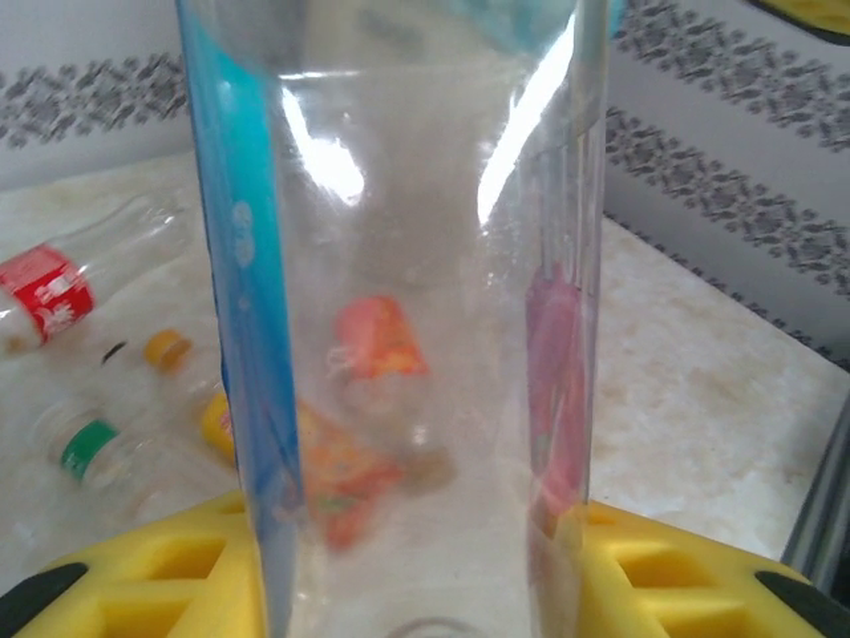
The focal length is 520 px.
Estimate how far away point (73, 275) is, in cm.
38.3
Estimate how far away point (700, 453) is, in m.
0.454
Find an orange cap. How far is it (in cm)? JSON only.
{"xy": [166, 348], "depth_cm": 36.9}
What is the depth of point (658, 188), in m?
0.716
